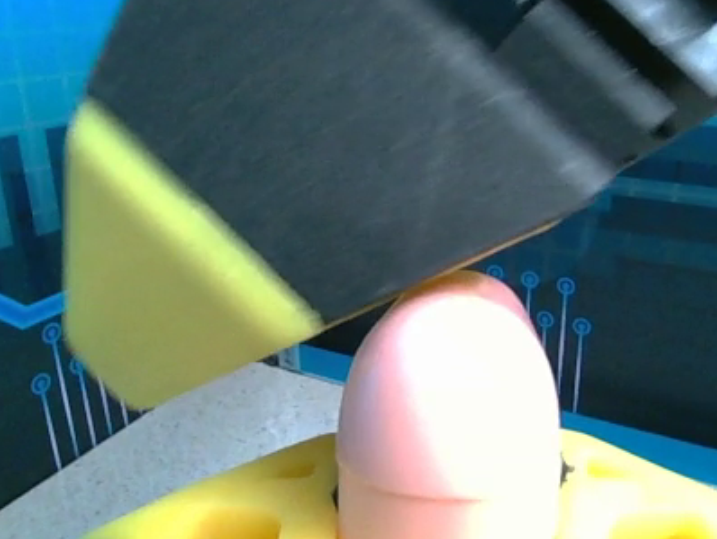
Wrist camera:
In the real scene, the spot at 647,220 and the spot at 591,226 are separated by 5.1 centimeters, point to point.
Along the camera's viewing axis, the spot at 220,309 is 7.6 centimeters out.
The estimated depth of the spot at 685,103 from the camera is 7.8 centimeters.
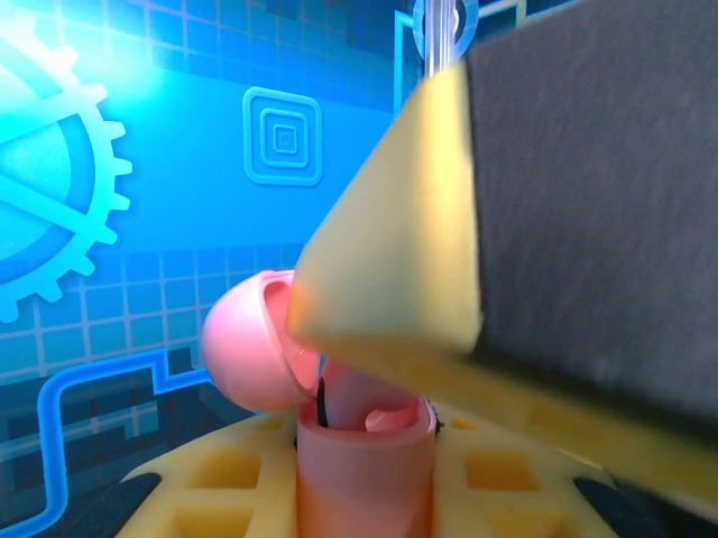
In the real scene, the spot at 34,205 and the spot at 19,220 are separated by 1.7 centimeters, point to point.
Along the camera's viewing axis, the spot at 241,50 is 50.2 centimeters out.
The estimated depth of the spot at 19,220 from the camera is 38.3 centimeters.
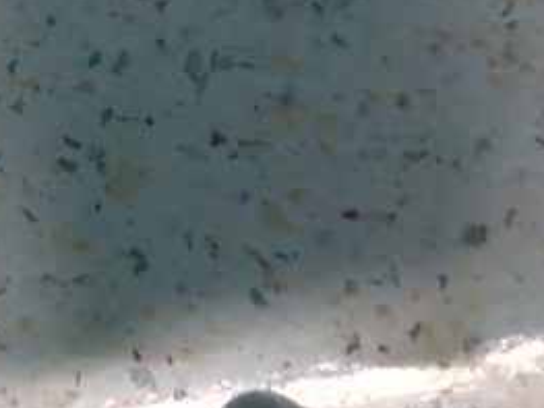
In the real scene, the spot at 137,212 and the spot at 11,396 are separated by 3.4 centimeters, point to point.
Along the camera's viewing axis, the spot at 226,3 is 10.2 centimeters out.
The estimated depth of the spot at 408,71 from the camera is 10.4 centimeters.
